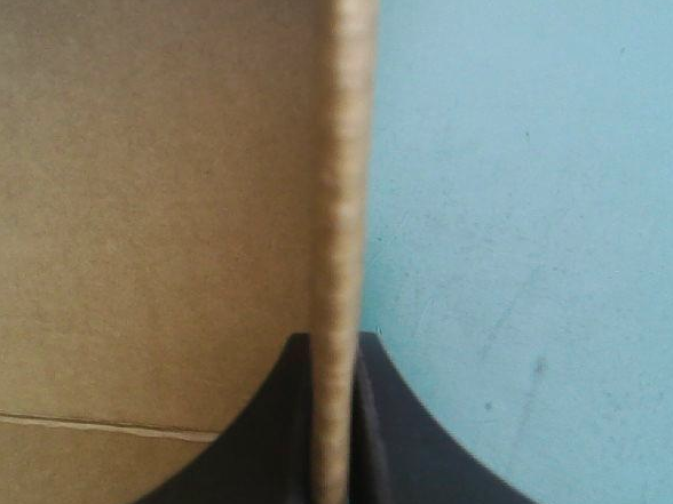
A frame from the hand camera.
How much distance separates the camera from point (622, 273) in inches? Leave out the unit. 13.7
Distance of point (93, 415) from the lens in inches? Leave out the unit. 8.3
Checking: how far is point (65, 456) from point (93, 415) in inches? Leave out the unit. 0.7
I want to know how far point (103, 401) is from the camera. In inches, please. Leave out the unit. 8.2
How much extra depth does point (538, 183) have over point (65, 456) in inches? Leave out the unit. 5.9
Where along the depth axis is point (311, 372), counting from the camera in inches? Leave out the unit. 4.0
What's the straight distance from point (103, 401) over to point (388, 207) in inches? Leave out the unit. 8.3
